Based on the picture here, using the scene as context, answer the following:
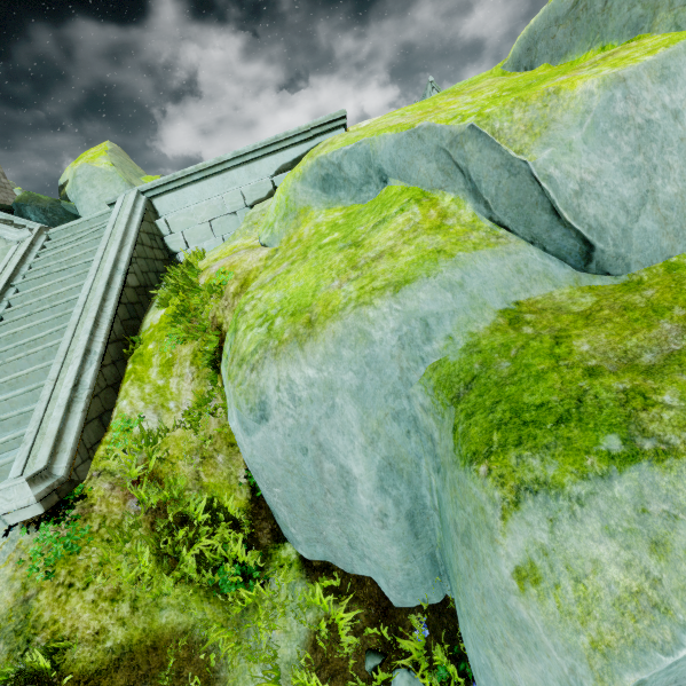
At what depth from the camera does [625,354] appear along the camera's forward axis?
255cm

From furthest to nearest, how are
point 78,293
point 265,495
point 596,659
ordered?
point 78,293 → point 265,495 → point 596,659

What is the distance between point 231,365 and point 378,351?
6.13ft

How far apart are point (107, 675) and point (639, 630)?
423 centimetres

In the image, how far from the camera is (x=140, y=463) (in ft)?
16.1

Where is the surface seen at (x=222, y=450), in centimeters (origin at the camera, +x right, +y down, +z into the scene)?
(-165, 148, 510)

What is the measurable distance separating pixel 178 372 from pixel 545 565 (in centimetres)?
536

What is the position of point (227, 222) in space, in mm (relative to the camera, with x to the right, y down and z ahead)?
(-2766, -2887, 8836)

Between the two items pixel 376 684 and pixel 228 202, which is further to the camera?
pixel 228 202

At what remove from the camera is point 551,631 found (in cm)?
194

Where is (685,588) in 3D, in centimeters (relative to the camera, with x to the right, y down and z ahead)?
(176, 126, 185)

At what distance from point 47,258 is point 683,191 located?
35.1ft

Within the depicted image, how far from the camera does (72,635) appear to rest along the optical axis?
11.6 ft

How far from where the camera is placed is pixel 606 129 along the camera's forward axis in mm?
3036

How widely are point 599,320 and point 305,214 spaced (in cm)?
480

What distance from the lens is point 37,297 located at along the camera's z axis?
7436 millimetres

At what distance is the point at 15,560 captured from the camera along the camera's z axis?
397cm

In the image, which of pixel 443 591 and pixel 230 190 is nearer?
pixel 443 591

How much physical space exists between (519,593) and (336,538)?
217 centimetres

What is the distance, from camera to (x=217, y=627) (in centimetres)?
380

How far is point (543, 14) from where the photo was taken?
5.53 m

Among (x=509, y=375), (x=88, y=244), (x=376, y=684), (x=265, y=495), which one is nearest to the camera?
(x=509, y=375)

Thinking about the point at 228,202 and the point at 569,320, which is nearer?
the point at 569,320
